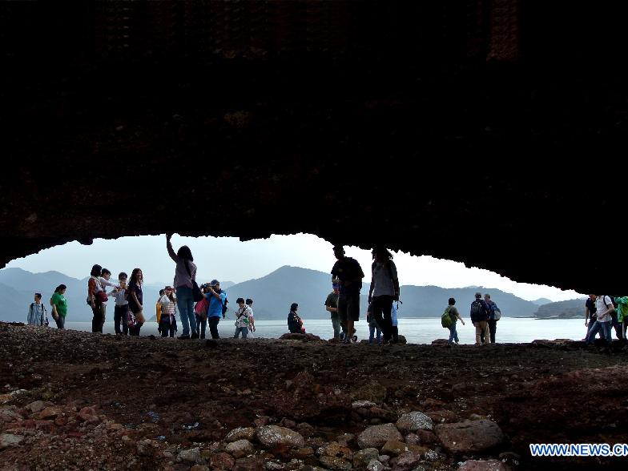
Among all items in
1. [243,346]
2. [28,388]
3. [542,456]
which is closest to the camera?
[542,456]

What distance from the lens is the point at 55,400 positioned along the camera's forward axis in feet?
14.7

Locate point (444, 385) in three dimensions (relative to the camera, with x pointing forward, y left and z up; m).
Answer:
(5.16, -1.47, -1.70)

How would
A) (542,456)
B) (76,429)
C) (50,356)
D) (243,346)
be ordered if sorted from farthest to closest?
1. (243,346)
2. (50,356)
3. (76,429)
4. (542,456)

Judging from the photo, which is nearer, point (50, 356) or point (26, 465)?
point (26, 465)

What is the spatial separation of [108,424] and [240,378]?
188 centimetres

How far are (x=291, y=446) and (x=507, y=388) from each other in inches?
110

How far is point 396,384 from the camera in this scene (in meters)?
5.16

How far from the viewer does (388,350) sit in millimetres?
7915

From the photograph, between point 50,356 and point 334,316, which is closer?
point 50,356

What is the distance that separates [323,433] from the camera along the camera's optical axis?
368 cm

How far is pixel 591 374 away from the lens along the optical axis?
410cm

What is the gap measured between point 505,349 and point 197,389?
6.01 metres

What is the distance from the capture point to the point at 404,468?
307 cm

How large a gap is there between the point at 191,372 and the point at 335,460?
9.95 ft

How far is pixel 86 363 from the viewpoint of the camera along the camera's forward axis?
616 cm

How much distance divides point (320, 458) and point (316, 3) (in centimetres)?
449

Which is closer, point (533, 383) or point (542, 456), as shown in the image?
point (542, 456)

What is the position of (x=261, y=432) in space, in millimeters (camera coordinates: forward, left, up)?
(3522, 415, -1548)

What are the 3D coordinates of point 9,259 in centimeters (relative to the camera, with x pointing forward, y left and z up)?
(761, 530, -42)

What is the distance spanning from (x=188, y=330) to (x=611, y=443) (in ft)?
26.4

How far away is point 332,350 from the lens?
801 centimetres

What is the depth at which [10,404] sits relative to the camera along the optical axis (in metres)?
4.40
